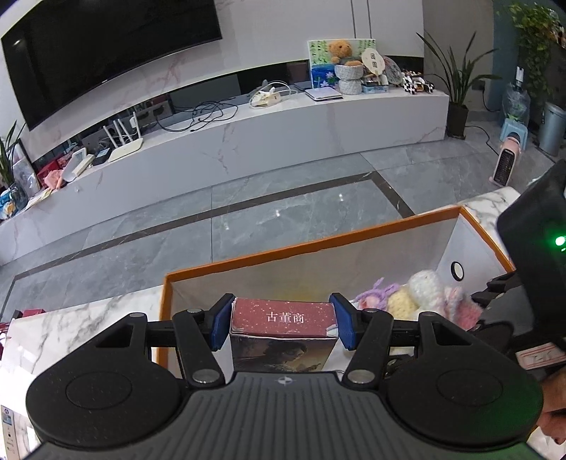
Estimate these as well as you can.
Operator: Now find how far the spot at 273,344 is from the spot at 298,262. Use millimetres. Number only.
Robot: 113
Operator: Work out which of the spot at 298,262 and the spot at 146,235 is closer to the camera.
Robot: spot at 298,262
Operator: The spot at 244,15 is how far from the camera? Use millimetres. Number only.
Robot: 914
Operator: Is the spot at 273,344 out past 70 millimetres from the camera? Answer yes or no.
Robot: Yes
Operator: Does the spot at 226,238 lie beyond 400 millimetres of the camera? Answer yes or no.
Robot: Yes
